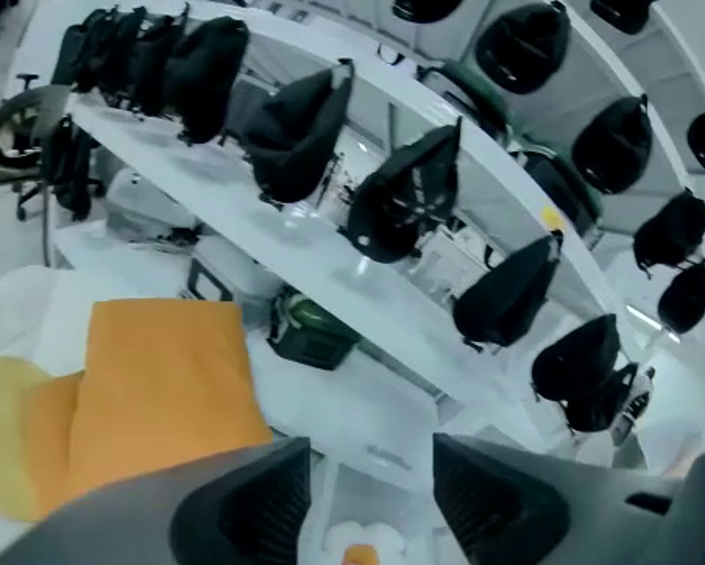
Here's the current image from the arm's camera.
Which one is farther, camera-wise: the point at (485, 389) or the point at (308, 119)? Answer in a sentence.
That's the point at (485, 389).
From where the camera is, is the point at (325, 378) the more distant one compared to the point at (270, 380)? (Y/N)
Y
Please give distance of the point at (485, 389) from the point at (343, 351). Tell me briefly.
520 mm or so.
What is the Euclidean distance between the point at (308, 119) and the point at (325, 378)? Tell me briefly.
809 mm
